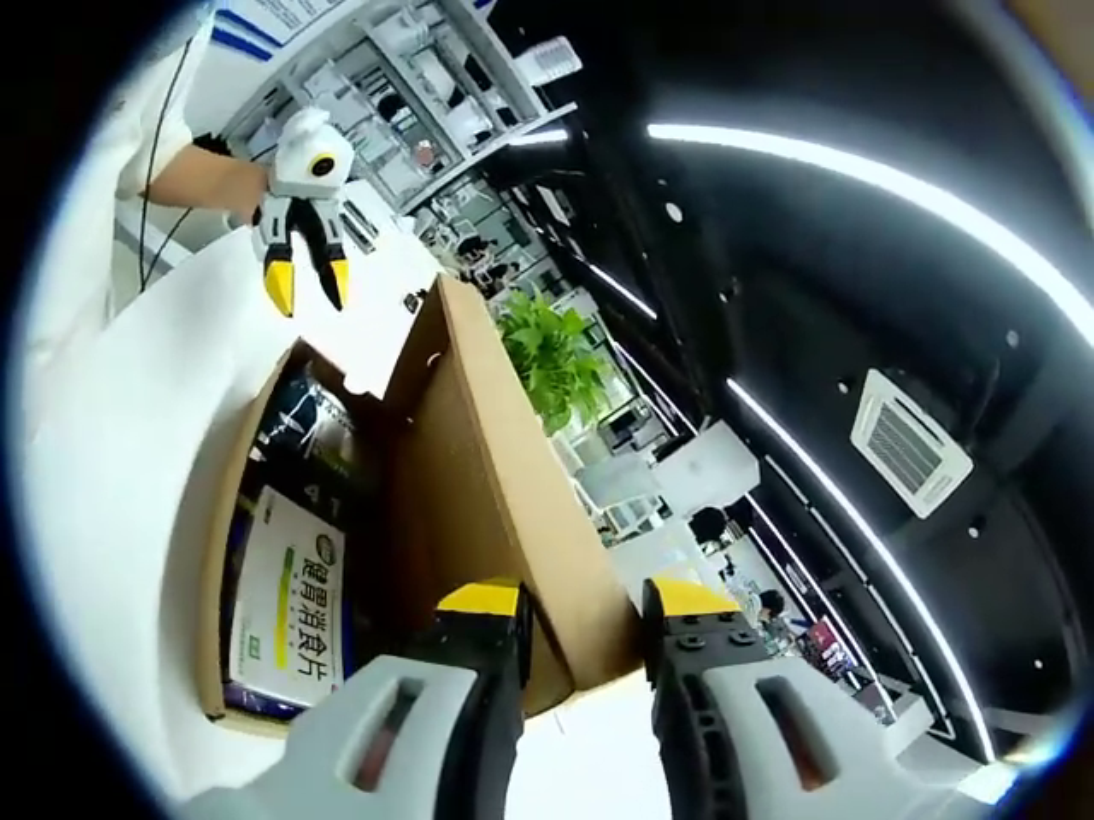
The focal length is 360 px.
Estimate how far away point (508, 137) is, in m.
1.715
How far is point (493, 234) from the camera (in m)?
5.273
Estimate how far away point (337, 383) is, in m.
0.280
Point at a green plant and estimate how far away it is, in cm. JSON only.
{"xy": [559, 371], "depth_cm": 77.5}
